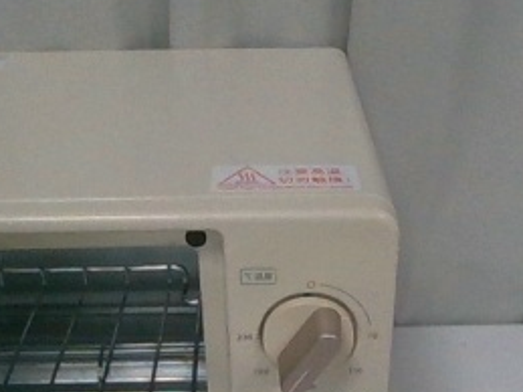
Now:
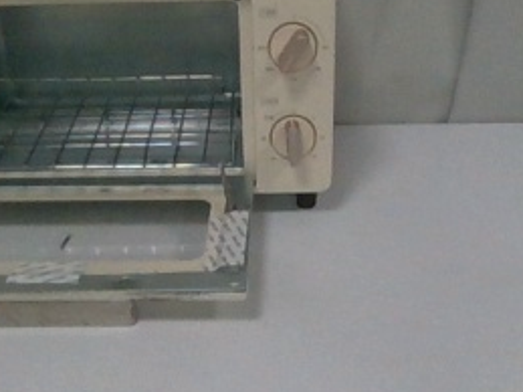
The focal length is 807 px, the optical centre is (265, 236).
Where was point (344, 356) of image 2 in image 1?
out of view
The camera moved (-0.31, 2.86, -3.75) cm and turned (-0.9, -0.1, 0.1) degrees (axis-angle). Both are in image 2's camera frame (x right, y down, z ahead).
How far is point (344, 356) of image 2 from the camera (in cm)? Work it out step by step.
Match in image 1: out of view, so can't triangulate
Depth by eye: about 52.1 cm
